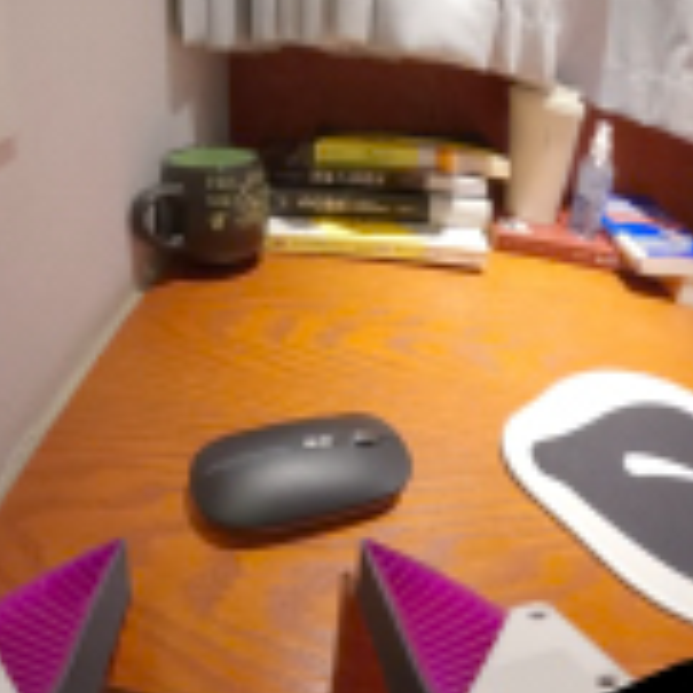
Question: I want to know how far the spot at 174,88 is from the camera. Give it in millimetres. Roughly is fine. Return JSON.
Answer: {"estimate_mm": 403}

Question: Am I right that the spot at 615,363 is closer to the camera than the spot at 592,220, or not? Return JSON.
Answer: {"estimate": true}

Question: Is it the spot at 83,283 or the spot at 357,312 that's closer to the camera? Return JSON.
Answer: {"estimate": "spot at 83,283"}

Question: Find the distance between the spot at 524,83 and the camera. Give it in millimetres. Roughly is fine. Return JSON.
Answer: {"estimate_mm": 467}

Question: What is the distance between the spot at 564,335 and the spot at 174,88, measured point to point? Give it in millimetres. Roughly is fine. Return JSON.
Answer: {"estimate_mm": 407}

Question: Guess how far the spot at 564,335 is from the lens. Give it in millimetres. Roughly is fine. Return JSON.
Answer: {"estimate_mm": 393}

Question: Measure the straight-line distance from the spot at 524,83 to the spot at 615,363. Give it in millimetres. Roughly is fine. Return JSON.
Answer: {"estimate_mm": 311}

